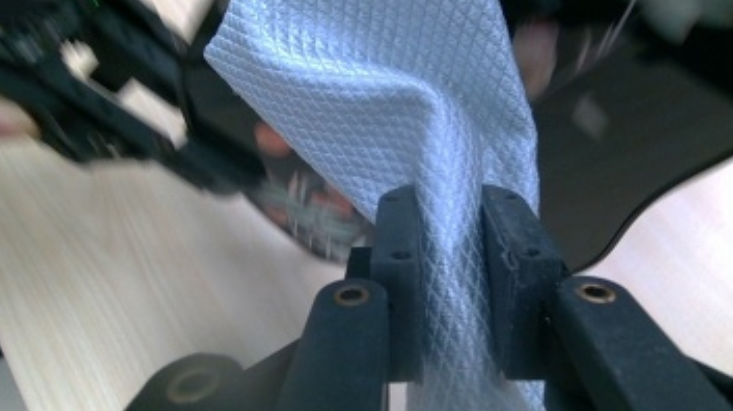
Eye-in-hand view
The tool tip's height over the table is 17.2 cm.
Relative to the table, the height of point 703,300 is 0.0 cm.
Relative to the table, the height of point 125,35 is 13.1 cm.
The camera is 27.8 cm above the table.
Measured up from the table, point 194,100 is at 12.6 cm.
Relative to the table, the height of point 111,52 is 12.5 cm.
